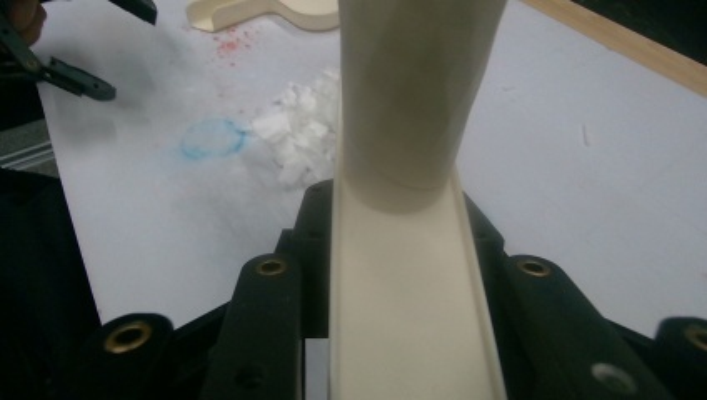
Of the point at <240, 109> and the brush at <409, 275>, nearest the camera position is the brush at <409, 275>.
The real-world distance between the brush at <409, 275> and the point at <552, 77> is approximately 34.5 cm.
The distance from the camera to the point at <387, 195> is 8.5 cm.
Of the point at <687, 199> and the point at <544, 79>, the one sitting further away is the point at <544, 79>.
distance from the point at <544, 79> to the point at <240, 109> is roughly 27.8 cm
